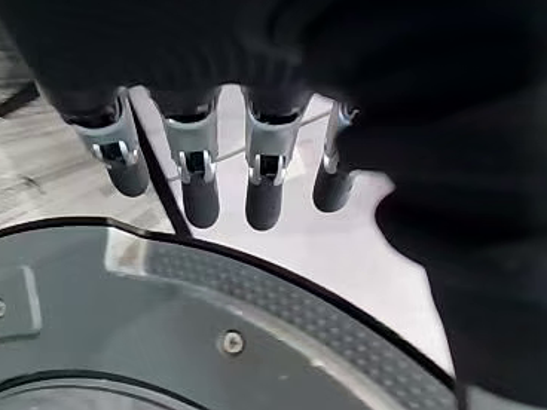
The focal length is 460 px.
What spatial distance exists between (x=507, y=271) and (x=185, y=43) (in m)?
0.06

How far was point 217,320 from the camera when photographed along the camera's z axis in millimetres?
167

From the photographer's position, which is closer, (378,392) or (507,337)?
(507,337)

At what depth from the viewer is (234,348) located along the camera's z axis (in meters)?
0.16

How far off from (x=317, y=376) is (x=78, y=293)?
0.12 meters

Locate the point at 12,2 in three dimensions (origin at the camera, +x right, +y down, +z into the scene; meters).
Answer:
(-0.042, -0.032, 0.079)

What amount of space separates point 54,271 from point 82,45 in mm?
147

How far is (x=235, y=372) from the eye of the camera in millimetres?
160

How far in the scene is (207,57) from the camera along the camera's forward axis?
8.6 cm

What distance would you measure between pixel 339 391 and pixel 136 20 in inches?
4.72

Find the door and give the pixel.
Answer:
(127, 389)

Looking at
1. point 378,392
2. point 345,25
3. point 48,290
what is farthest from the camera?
point 48,290

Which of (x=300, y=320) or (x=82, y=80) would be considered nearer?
(x=82, y=80)

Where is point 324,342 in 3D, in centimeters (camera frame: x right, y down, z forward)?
(1.8, 4.7, 15.4)

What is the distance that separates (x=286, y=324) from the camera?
0.521ft

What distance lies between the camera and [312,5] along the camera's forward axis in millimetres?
67

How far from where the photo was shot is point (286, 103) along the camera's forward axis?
109 mm

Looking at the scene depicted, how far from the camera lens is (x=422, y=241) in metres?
0.07
